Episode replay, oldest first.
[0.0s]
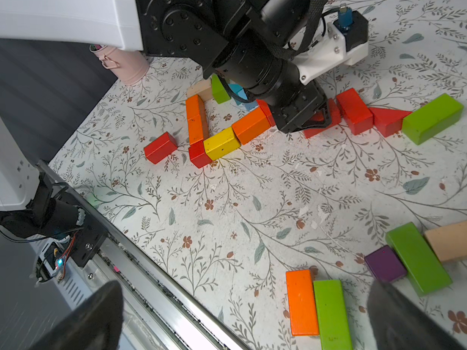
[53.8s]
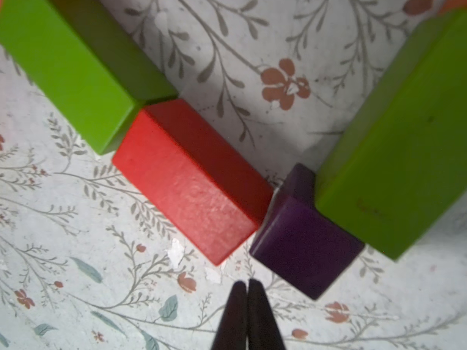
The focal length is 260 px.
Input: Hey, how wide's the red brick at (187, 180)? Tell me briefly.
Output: Measured across, the red brick at (187, 180) comes to 3.7cm.
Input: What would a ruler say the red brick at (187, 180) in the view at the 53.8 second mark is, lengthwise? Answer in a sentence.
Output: The actual length of the red brick at (187, 180) in the view at the 53.8 second mark is close to 5.7cm.
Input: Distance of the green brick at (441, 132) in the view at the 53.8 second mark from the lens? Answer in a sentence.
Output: Measured from the camera, the green brick at (441, 132) in the view at the 53.8 second mark is 6.6cm away.
